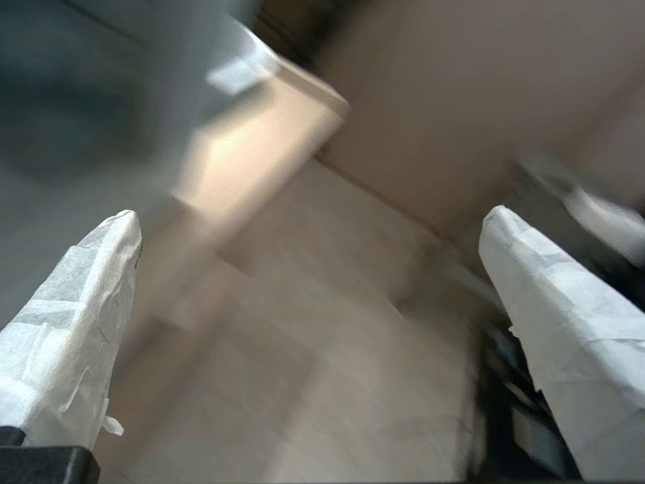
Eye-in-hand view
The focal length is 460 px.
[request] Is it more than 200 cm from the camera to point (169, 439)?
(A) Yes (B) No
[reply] B
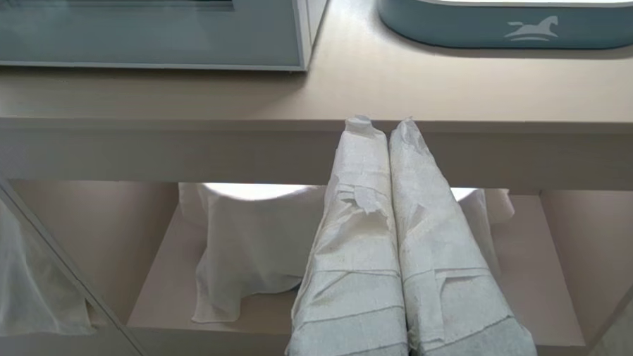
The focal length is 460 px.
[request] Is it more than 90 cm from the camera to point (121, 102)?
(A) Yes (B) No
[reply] B
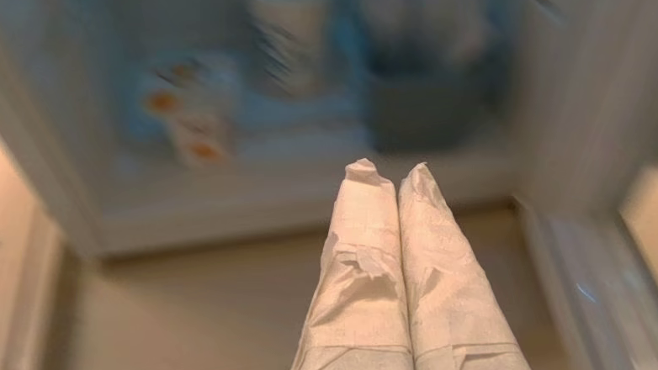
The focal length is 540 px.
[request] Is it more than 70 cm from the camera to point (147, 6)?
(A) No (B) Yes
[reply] A
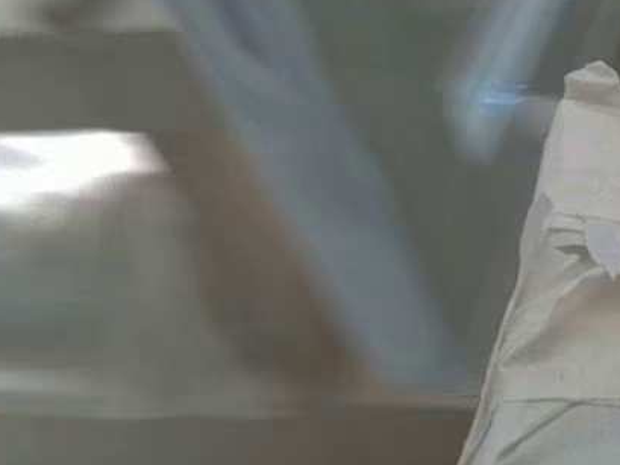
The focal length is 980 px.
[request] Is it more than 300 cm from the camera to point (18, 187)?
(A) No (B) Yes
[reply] A
